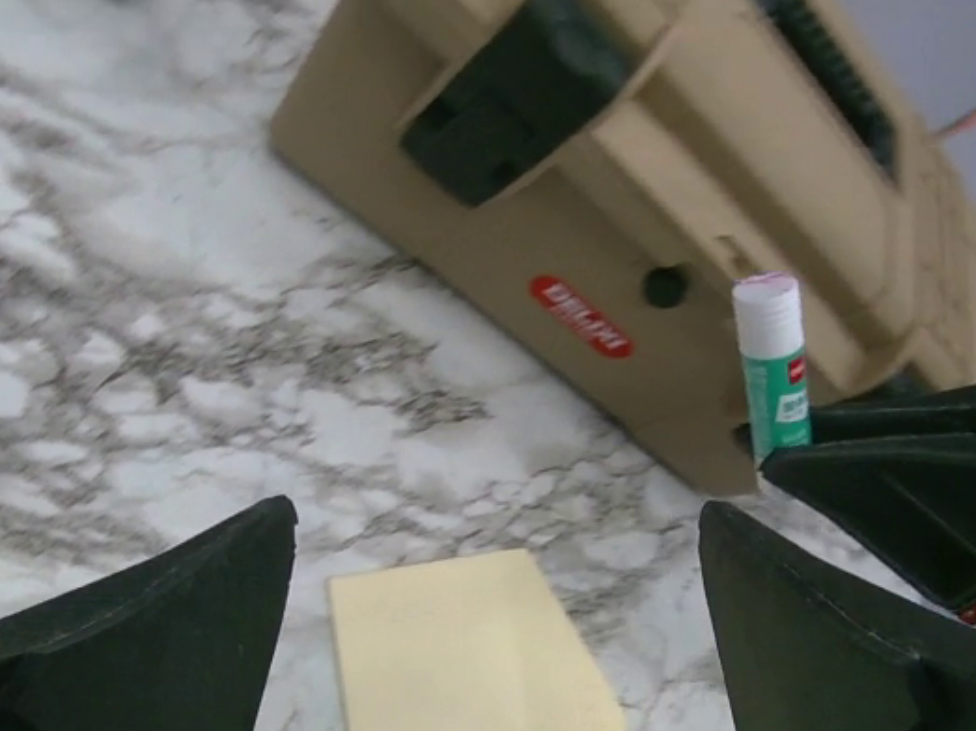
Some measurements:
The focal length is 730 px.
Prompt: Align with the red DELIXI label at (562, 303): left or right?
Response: Right

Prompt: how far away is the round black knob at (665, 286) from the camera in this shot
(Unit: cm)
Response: 38.7 cm

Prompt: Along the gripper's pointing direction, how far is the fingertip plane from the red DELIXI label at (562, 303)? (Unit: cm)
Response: 25.5 cm

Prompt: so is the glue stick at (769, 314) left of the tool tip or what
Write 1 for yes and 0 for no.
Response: 0

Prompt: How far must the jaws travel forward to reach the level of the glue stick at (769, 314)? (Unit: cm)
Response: 8.5 cm

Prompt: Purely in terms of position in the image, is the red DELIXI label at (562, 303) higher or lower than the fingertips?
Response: Higher

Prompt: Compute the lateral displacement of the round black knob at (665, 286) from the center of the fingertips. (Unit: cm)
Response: 7.9 cm right

